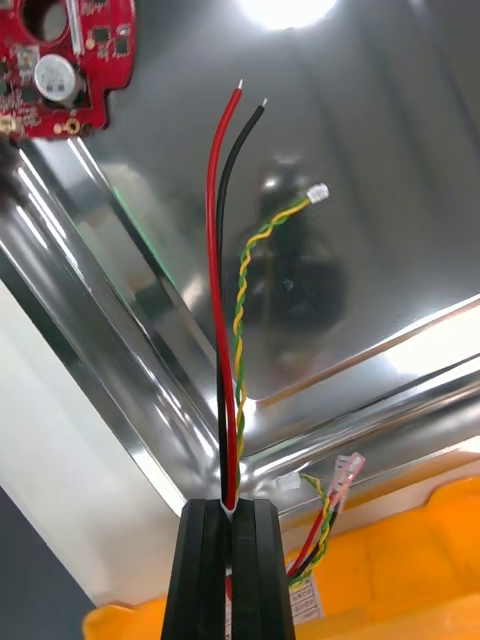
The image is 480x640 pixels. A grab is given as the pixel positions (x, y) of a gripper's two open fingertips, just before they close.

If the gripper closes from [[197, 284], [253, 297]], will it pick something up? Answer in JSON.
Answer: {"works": false, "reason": "misses"}

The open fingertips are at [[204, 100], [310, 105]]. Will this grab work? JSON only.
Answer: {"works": false, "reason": "misses"}

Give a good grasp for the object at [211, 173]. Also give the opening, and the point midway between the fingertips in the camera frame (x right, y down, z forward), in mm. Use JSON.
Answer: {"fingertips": [[160, 162], [270, 171]], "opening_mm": 49, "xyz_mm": [-7, -67, 174]}

